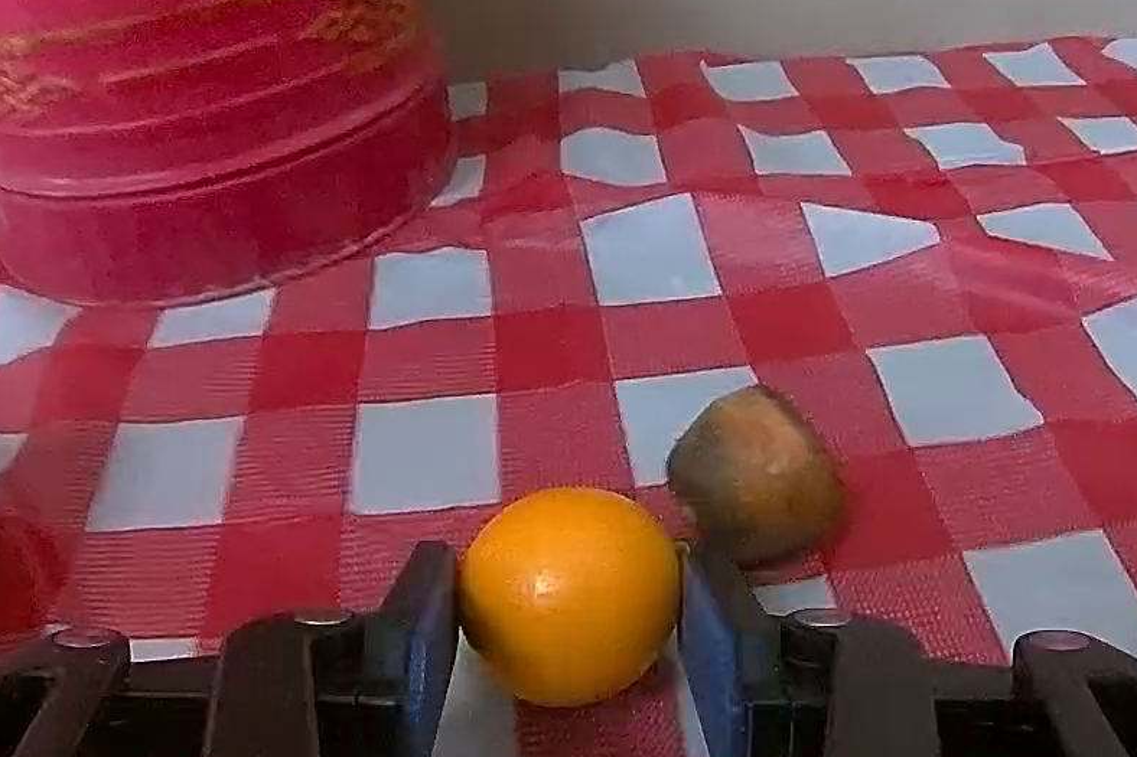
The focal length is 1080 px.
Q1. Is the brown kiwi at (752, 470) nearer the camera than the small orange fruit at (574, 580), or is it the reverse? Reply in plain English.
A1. It's the small orange fruit.

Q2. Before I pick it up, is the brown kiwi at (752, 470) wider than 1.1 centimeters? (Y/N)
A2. Y

